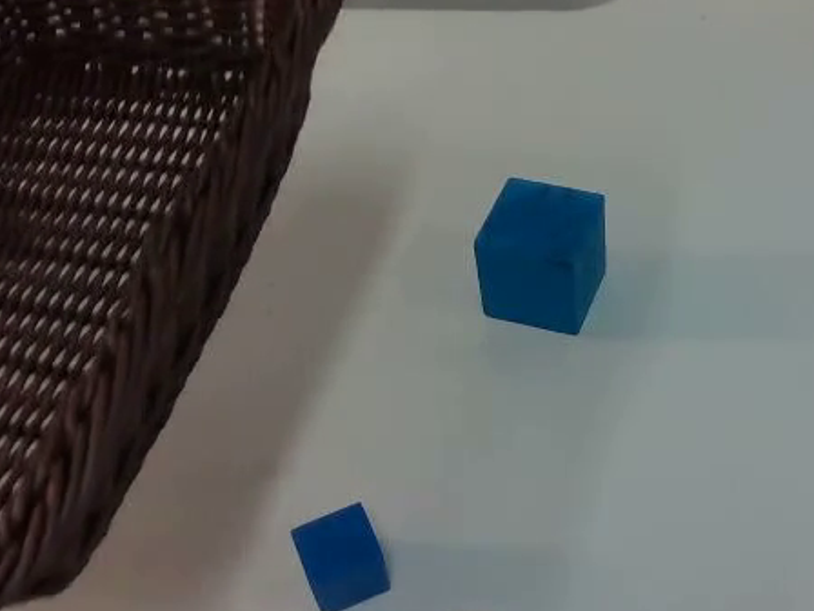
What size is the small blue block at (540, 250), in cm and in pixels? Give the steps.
Physical size ≈ 6.6 cm
Edge pixels: (526, 324), (553, 186)
Size in pixels = √((553 - 526)² + (324 - 186)²) = 141 px
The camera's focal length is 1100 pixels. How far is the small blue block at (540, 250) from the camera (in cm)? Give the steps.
Depth = focal length · physical size / size in pixels = 1100 · 6.6 / 141 = 51.5 cm
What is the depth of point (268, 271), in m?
0.572
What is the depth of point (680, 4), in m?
0.717
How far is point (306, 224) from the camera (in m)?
0.595
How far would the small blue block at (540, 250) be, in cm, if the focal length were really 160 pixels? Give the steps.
Depth = focal length · physical size / size in pixels = 160 · 6.6 / 141 = 7.5 cm
